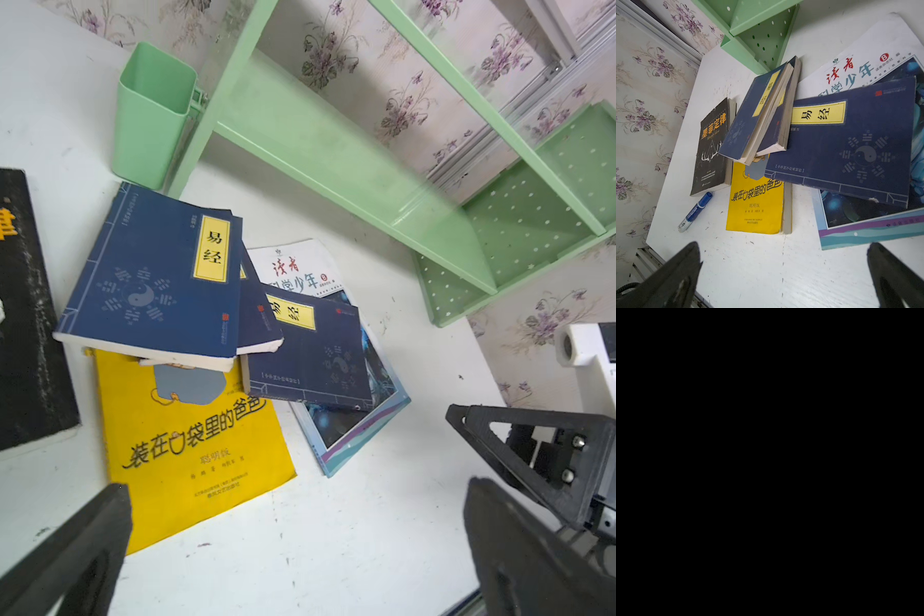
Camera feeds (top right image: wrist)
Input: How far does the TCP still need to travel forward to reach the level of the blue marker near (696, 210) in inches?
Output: about 9.6 inches
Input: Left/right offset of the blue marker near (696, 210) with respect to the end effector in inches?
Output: 7.8 inches to the left
